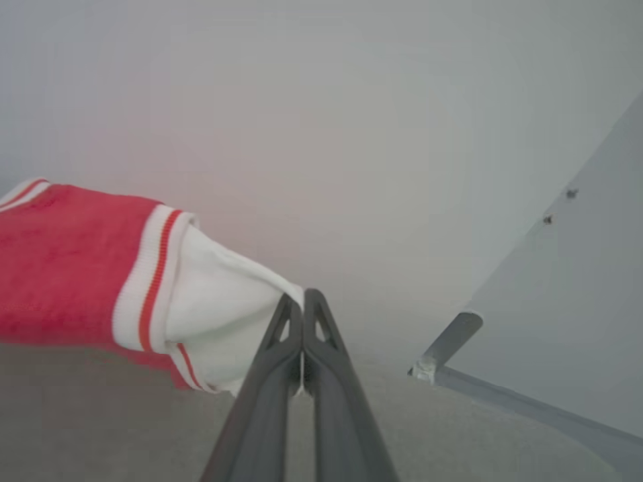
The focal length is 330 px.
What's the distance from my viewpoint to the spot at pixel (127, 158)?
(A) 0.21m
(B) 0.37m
(B)
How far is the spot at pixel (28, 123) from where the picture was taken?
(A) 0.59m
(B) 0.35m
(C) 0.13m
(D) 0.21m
(B)
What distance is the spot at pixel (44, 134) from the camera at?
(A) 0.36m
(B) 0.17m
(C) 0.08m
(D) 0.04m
(A)
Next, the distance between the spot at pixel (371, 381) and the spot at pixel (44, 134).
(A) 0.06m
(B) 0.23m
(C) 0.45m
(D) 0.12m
(C)
